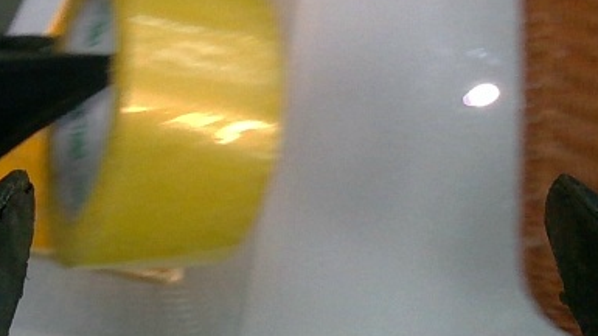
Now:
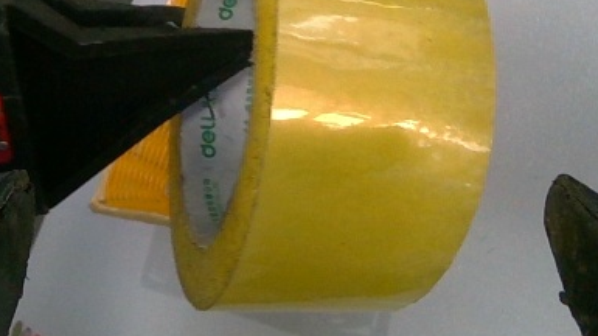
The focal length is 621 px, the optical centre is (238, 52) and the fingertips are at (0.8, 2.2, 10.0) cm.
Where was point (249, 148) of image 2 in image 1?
[107, 146]
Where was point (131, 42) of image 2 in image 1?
[14, 62]
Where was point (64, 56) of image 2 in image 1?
out of view
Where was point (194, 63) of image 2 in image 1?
[67, 80]
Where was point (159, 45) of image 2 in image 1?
[37, 65]
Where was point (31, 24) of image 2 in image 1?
out of view
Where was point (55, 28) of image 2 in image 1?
out of view
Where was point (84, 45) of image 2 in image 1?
out of view
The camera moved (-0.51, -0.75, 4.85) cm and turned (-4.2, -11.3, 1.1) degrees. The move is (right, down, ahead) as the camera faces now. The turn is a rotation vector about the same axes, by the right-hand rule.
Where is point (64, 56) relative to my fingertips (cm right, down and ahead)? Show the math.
Same point in image 1: out of view, so can't triangulate
Depth ≈ 16.0 cm
Right of the camera = (x - centre x) * depth / focal length = (64 - 238) * 16.0 / 621 = -4.5 cm
Down from the camera = (y - centre y) * depth / focal length = (56 - 52) * 16.0 / 621 = 0.1 cm
From the fingertips = (right, down, depth) - fingertips = (-4.5, 0.1, 16.0) - (0.8, 2.2, 10.0) = (-5.3, -2.1, 6.0) cm
Is that point where the fingertips would close? no
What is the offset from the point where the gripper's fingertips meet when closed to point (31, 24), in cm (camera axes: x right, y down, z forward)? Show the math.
Same point in image 1: out of view, so can't triangulate
Depth ≈ 15.4 cm
Right of the camera = (x - centre x) * depth / focal length = (31 - 238) * 15.4 / 621 = -5.1 cm
Down from the camera = (y - centre y) * depth / focal length = (24 - 52) * 15.4 / 621 = -0.7 cm
From the fingertips = (right, down, depth) - fingertips = (-5.1, -0.7, 15.4) - (0.8, 2.2, 10.0) = (-5.9, -2.9, 5.4) cm
Is that point where the fingertips would close? no
